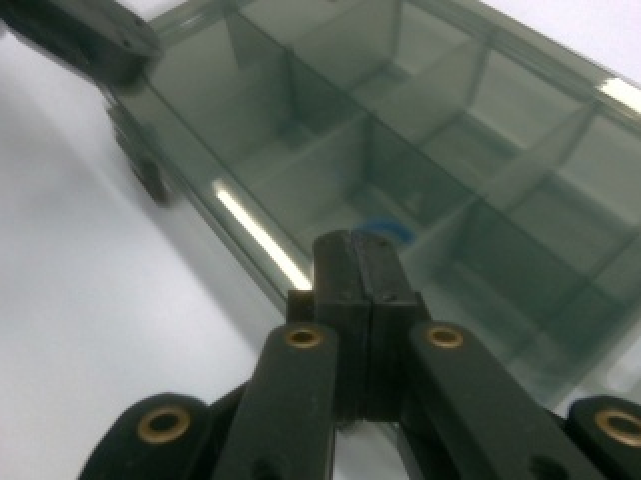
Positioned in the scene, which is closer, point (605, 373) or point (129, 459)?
point (129, 459)

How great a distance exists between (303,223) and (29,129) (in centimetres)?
15.1

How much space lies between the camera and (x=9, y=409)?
0.475 feet

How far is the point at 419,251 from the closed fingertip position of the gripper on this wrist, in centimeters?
2.1

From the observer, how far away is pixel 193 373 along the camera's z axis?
15.0 cm

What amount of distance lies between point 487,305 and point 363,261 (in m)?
0.083

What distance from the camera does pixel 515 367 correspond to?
147 millimetres

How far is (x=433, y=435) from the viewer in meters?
0.066

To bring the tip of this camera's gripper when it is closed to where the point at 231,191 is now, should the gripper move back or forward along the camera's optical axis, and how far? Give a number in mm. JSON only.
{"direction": "forward", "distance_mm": 23}

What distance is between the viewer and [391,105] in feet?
0.526

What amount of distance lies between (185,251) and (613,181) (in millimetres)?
178

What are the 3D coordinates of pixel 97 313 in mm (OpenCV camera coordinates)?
(-84, 28, 162)

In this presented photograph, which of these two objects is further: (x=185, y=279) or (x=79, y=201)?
(x=79, y=201)

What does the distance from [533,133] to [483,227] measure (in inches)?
2.50

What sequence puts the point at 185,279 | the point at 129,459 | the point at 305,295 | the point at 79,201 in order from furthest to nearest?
the point at 79,201 > the point at 185,279 > the point at 305,295 > the point at 129,459

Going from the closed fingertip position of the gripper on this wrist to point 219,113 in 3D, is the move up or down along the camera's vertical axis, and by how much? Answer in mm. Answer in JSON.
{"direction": "up", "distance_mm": 57}

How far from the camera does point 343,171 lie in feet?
0.549

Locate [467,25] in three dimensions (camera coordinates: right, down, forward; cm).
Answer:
(6.0, -8.8, 17.9)

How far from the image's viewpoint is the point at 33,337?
157mm

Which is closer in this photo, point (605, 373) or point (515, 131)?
point (605, 373)

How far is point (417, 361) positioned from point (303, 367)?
1.8 centimetres

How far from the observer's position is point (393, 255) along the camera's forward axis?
0.098 metres

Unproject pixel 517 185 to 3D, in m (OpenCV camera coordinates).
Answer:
(0.074, -0.021, 0.165)

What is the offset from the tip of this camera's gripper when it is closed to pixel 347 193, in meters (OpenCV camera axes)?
(0.005, -0.026, 0.069)

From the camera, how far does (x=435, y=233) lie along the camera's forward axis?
0.127 meters

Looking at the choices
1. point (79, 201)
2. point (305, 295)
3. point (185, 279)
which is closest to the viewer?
point (305, 295)

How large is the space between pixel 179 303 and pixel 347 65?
5.20 inches
